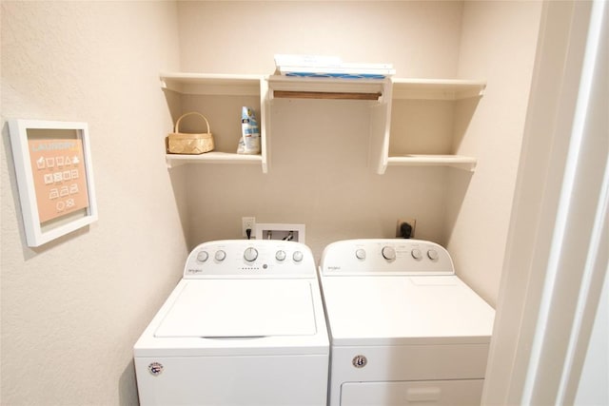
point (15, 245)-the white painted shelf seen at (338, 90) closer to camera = point (15, 245)
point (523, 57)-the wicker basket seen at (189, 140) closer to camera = point (523, 57)
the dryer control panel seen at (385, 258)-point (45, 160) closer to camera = point (45, 160)
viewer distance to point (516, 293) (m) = 0.82
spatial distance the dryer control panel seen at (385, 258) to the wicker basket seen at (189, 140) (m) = 1.21
